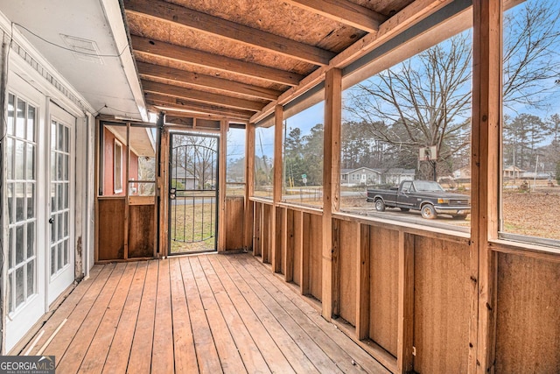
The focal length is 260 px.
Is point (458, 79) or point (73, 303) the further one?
point (73, 303)

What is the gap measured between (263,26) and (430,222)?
199 centimetres

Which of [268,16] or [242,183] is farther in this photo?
[242,183]

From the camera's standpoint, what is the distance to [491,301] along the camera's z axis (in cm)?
132

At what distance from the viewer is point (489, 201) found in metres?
1.33

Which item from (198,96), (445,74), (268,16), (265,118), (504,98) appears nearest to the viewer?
(504,98)

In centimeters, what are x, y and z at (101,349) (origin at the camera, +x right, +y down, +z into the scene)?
(-137, 125, 199)

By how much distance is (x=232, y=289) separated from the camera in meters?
3.16

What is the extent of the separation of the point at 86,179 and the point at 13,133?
1604mm

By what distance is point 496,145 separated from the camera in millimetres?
1336

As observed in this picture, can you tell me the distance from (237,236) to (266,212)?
104cm

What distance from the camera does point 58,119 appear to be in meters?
2.85

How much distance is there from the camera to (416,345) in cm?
179

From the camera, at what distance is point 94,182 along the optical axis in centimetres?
399

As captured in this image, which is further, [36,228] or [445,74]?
[36,228]

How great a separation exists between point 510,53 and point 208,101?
10.6 ft

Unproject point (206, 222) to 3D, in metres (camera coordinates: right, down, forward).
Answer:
(-1.36, 0.65, 4.80)

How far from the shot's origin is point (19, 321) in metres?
2.07

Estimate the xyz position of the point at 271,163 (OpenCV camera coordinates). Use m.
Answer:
(-0.13, -0.37, 4.04)

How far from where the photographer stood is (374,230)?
2139 mm

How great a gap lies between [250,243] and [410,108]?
3.77m

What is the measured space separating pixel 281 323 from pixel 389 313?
38.5 inches

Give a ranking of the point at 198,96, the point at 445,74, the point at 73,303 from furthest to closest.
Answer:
the point at 198,96
the point at 73,303
the point at 445,74
